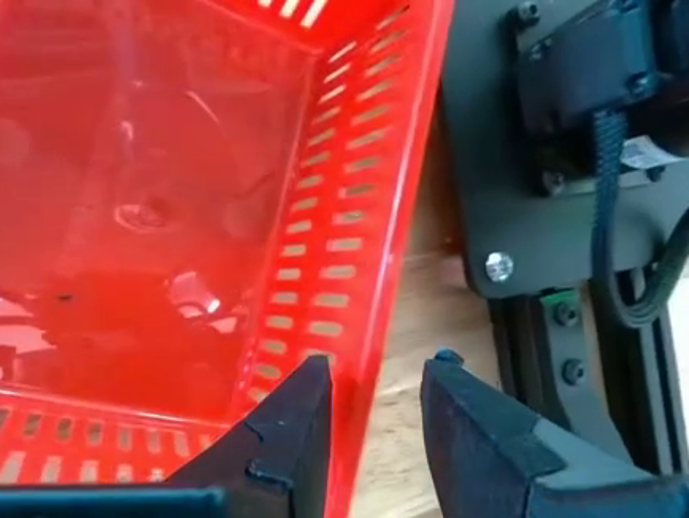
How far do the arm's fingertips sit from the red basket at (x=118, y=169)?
About 9.9 cm from the red basket at (x=118, y=169).
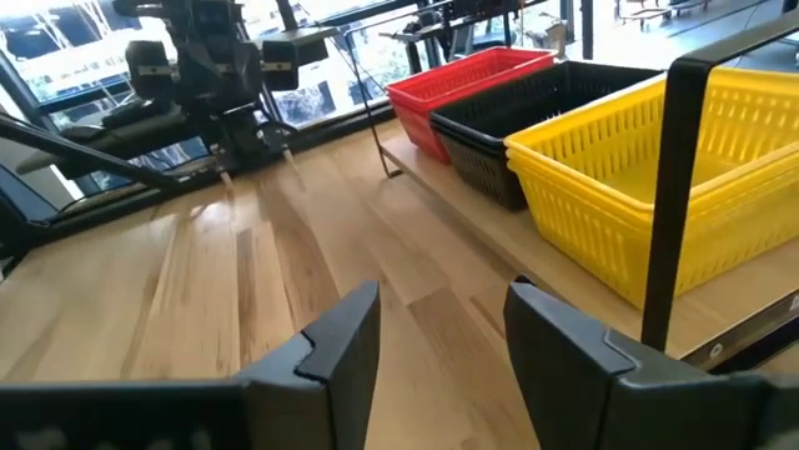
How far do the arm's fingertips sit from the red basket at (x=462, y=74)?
About 40.8 cm from the red basket at (x=462, y=74).
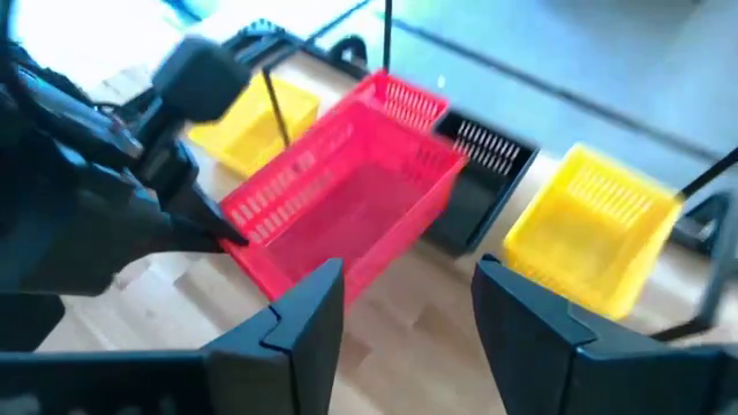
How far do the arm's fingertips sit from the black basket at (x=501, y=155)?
About 37.5 cm from the black basket at (x=501, y=155).
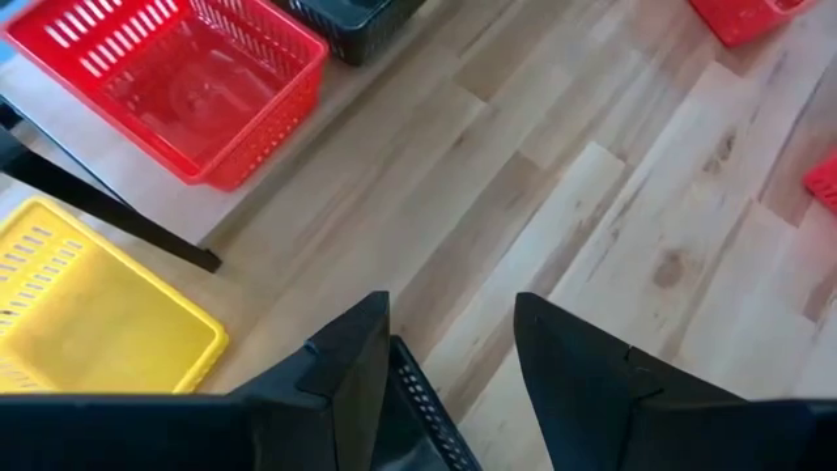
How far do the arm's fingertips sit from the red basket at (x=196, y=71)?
About 30.3 cm from the red basket at (x=196, y=71).
